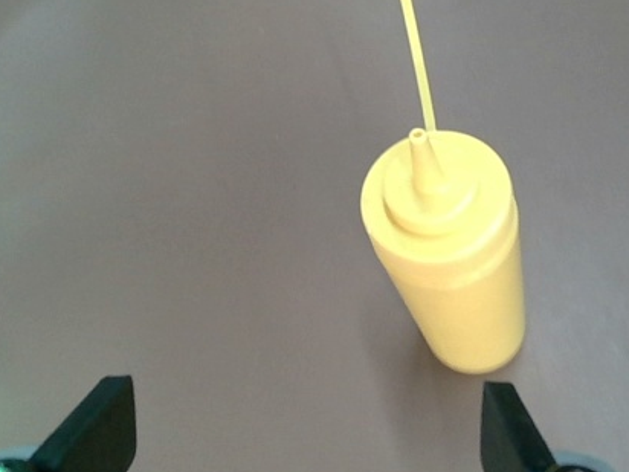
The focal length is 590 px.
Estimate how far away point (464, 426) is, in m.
0.336
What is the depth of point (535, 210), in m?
0.392
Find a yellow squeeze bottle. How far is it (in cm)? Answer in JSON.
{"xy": [438, 211], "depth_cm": 21.6}
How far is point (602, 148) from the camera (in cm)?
40.2
